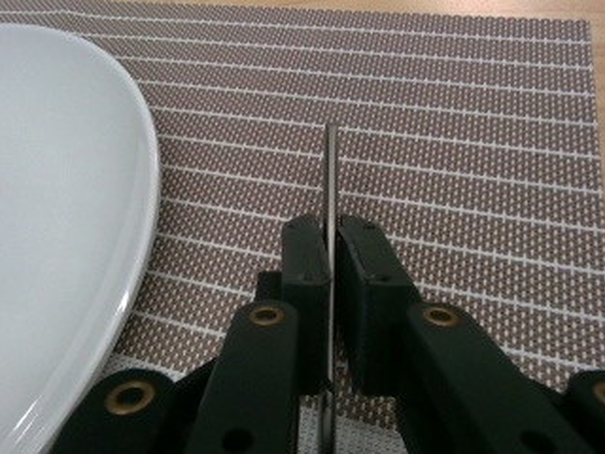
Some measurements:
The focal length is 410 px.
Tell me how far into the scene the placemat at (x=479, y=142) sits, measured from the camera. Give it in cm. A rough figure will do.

13

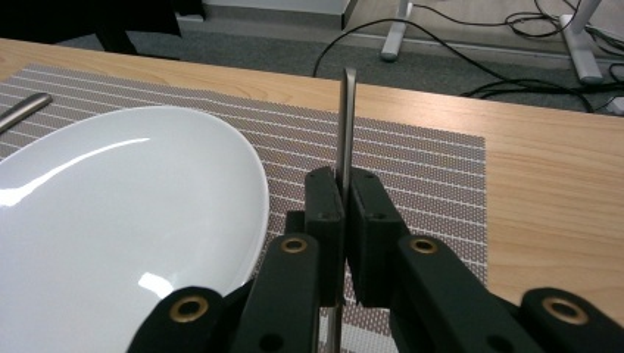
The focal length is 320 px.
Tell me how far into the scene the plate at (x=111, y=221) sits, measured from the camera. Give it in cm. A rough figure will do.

20

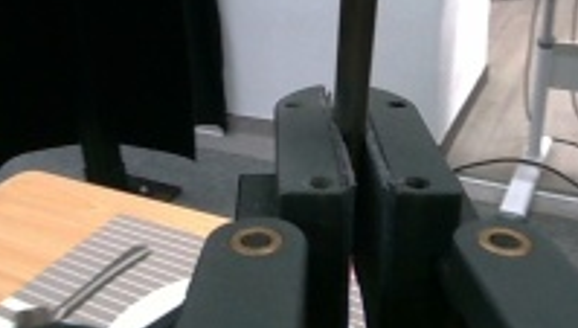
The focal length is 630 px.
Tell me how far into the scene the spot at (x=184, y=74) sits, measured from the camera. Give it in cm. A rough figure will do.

170

